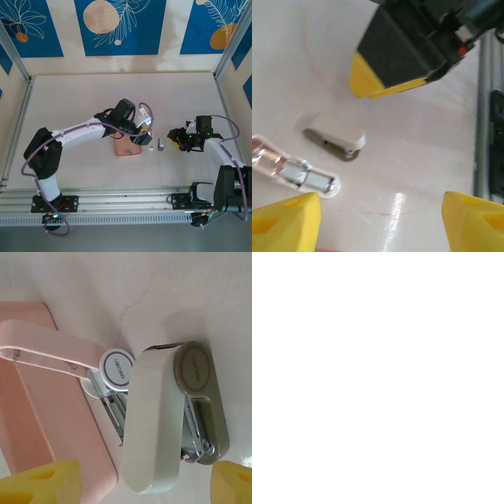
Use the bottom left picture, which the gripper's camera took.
[request] Report fingertip-to-round label at column 118, row 365 range.
[reply] Something like 93 mm.
